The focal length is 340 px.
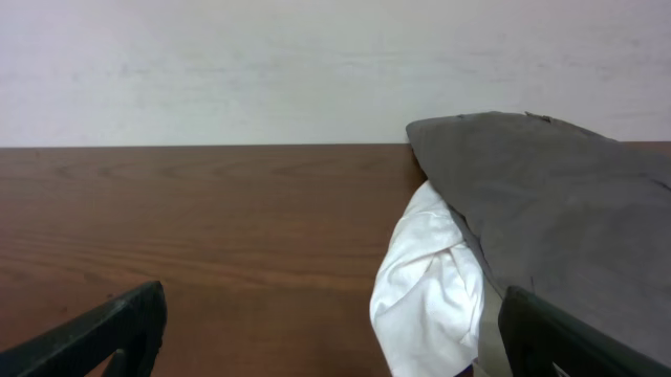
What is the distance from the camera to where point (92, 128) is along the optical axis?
0.656 meters

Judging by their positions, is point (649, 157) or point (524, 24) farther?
point (524, 24)

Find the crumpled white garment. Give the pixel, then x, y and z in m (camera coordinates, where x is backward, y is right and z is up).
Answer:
(430, 283), at (-0.297, 0.086, -0.084)

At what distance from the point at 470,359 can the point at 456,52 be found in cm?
45.2

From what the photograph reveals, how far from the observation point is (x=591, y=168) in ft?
1.146

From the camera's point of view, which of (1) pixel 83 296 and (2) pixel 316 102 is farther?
(2) pixel 316 102

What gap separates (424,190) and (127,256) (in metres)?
0.358

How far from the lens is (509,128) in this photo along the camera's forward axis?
1.493ft

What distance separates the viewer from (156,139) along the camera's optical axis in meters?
0.655

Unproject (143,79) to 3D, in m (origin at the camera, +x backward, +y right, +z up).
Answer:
(-0.596, -0.334, 0.191)

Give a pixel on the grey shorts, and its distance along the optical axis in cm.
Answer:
(545,199), 32.2 cm

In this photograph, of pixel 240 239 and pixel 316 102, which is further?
pixel 316 102

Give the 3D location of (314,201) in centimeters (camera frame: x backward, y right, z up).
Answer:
(-46.1, -2.5, -2.0)

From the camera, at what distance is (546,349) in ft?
0.250

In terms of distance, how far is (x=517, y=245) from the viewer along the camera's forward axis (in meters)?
0.285

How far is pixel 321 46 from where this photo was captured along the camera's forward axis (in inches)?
21.37

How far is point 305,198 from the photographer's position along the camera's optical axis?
0.468 metres

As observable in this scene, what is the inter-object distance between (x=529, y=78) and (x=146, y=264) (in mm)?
603

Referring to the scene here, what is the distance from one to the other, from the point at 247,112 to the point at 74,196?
29.8cm
